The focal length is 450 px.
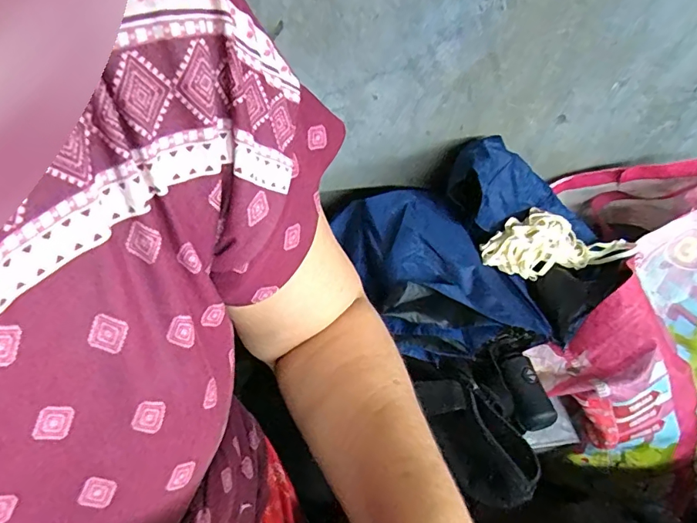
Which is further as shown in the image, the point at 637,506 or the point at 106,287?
the point at 637,506

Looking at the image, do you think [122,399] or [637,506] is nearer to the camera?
[122,399]

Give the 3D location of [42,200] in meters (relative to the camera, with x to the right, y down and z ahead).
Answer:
(-0.096, -0.019, 0.143)

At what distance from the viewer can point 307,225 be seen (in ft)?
0.781

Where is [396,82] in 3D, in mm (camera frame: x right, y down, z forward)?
(49, -180, 458)

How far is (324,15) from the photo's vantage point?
392 millimetres

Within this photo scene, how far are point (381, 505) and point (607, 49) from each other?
0.505 metres

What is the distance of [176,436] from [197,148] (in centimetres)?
12.8

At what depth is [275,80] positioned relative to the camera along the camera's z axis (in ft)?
0.684

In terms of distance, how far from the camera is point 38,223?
144 millimetres

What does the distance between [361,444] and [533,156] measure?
0.461 meters

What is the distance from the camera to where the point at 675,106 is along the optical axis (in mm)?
547

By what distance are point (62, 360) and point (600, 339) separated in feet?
1.407

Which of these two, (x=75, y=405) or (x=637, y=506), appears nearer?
(x=75, y=405)

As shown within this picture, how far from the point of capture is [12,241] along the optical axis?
0.459 feet

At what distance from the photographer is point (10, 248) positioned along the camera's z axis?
140 mm

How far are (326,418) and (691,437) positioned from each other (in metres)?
0.398

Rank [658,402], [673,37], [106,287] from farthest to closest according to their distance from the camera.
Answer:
1. [673,37]
2. [658,402]
3. [106,287]

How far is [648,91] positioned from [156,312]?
1.913 feet

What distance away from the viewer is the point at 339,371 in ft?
0.891

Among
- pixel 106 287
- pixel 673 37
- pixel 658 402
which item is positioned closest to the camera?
pixel 106 287

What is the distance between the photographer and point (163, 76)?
6.28 inches

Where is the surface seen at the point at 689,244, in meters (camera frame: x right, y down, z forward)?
(0.386, -0.019, 0.513)
